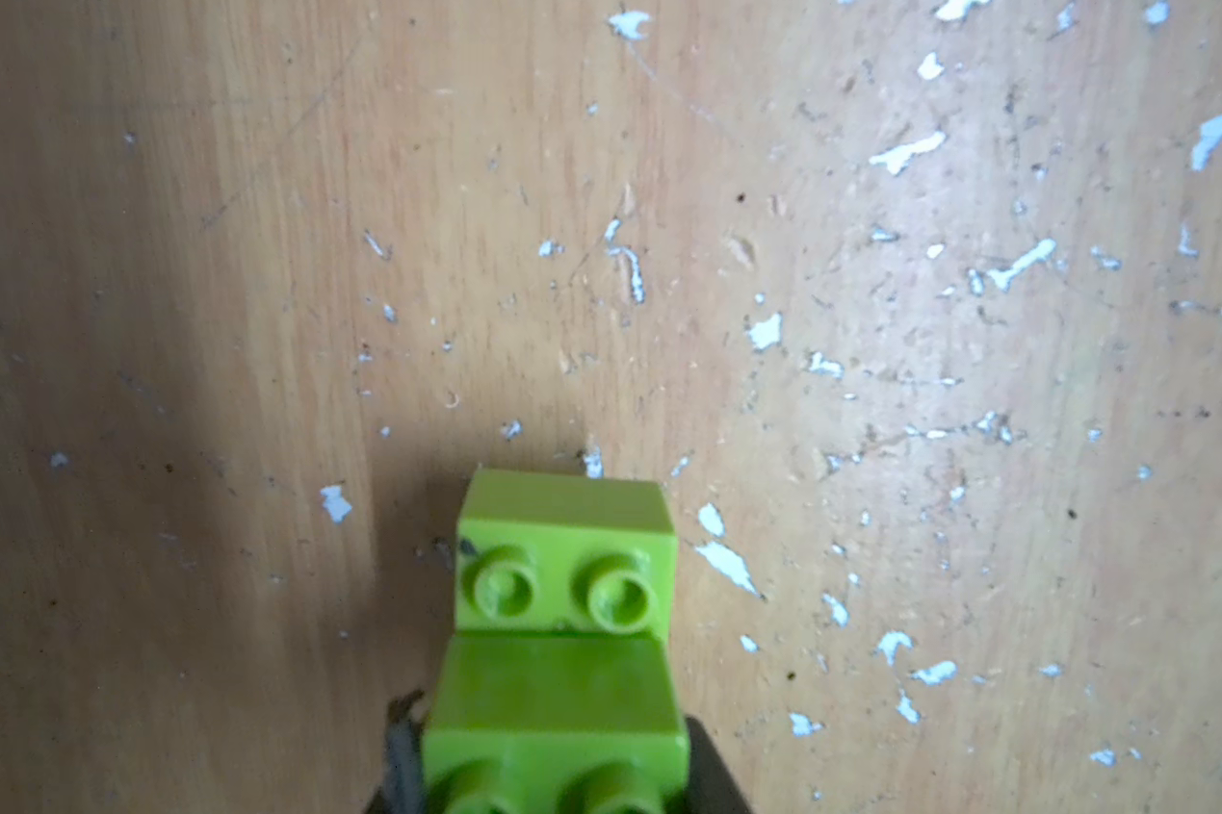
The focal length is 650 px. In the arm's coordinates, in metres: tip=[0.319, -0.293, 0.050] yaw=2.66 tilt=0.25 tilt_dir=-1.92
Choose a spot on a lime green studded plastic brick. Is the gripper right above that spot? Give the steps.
Lime green studded plastic brick: pixel (568, 546)
Going straight down, the gripper lands at: (544, 750)
Error right in the image: about 0.003 m
Error up in the image: about 0.030 m
Image right, in the arm's axes = (cos(yaw), sin(yaw)) = (cos(2.66), sin(2.66)) = (-0.886, 0.463)
Image up, in the arm's axes = (-sin(yaw), cos(yaw)) = (-0.463, -0.886)
Move = error right * image right + error up * image up = 0.003 * (-0.886, 0.463) + 0.030 * (-0.463, -0.886) = (-0.017, -0.025) m
New position = tip + move = (0.319, -0.293) + (-0.017, -0.025) = (0.302, -0.318) m
Distance to move = sqrt((-0.017)^2 + (-0.025)^2) = 0.030 m
Lined up (within 0.02 m)? 0.030 >= 0.02, so no
